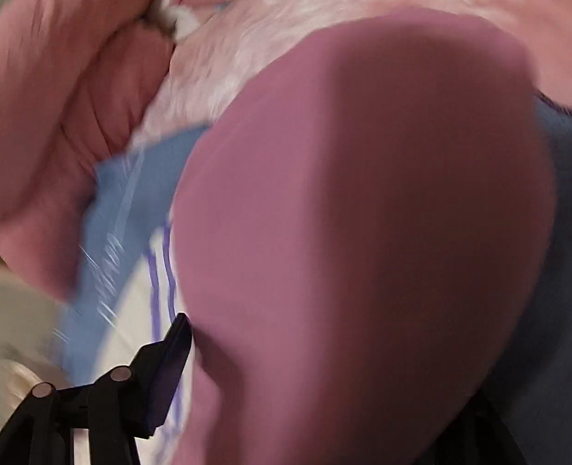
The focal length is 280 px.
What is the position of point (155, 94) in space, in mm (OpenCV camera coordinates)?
(-211, -235, 401)

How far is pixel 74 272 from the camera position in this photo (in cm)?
44.0

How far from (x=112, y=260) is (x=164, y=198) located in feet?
0.541

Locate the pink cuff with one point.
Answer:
[351, 222]

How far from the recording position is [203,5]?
31.8 cm

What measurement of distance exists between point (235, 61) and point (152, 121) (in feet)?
0.637

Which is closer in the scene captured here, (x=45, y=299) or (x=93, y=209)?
(x=93, y=209)

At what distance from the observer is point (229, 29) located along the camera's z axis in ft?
0.861

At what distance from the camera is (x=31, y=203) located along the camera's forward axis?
334mm

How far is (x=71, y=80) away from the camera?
29.3cm

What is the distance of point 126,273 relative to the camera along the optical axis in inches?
10.54

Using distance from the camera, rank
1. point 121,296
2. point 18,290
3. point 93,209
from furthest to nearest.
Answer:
point 18,290, point 93,209, point 121,296

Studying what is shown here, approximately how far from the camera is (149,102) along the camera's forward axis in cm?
40.2

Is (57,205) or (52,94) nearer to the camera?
(52,94)

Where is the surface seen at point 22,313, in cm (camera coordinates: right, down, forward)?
(-84.7, 25.6, 59.8)

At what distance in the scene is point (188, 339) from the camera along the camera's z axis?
100 millimetres

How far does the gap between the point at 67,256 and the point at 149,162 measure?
319 millimetres

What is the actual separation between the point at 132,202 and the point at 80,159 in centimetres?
19.8
